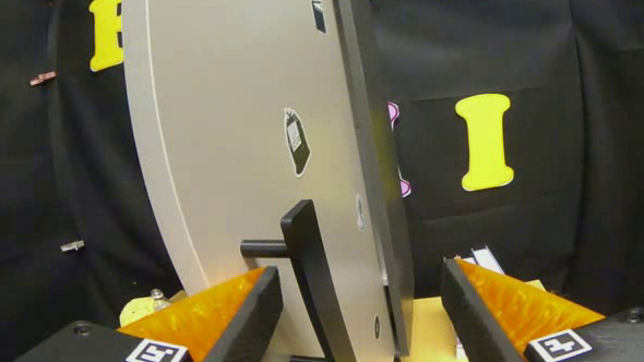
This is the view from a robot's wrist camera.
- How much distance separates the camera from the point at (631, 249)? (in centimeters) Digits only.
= 77
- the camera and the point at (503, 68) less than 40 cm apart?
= no
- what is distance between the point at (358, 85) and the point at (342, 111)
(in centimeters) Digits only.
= 7
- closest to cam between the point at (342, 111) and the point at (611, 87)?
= point at (342, 111)
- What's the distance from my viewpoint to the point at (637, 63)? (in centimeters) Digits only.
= 64
